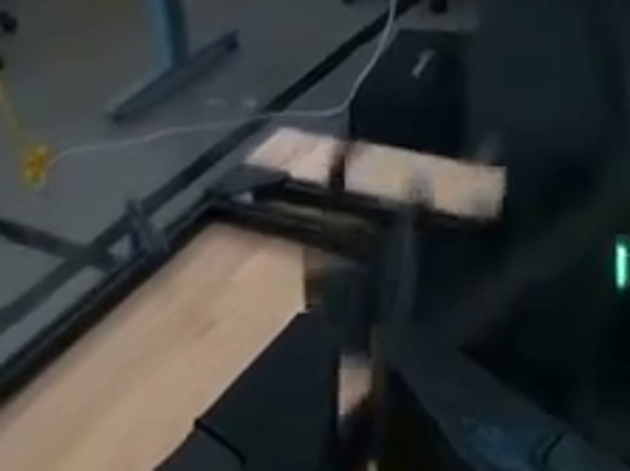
Out of the point at (218, 9) and the point at (495, 348), which one is the farther away?
The point at (218, 9).
Can you estimate how far the point at (495, 348) is from the point at (272, 263)? Give it in metres.
Roughly 0.55 m.
Could you estimate how far the point at (52, 241) is from the camera? Give it in metres.
Roughly 2.43 m.
is the point at (281, 32) closer than 6.8 m to the camera
Yes or no?
Yes.
